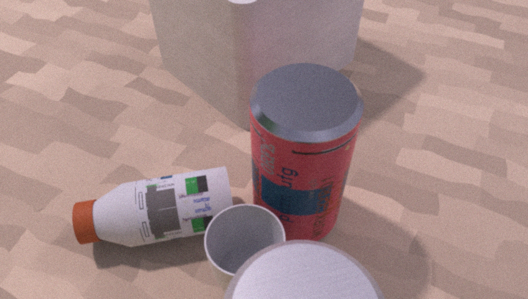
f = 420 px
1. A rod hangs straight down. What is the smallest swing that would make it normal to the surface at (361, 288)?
About 0 deg.
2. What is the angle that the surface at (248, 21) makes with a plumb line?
About 0 deg.
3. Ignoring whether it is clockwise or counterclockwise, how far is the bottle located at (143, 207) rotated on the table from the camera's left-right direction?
About 12 deg.
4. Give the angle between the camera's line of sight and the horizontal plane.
About 49 deg.
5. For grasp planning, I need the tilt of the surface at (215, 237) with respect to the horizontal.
About 87 deg.
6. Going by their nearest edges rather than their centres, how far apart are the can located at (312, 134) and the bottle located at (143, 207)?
About 1.6 centimetres.
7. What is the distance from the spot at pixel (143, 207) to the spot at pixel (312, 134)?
About 13.2 centimetres.
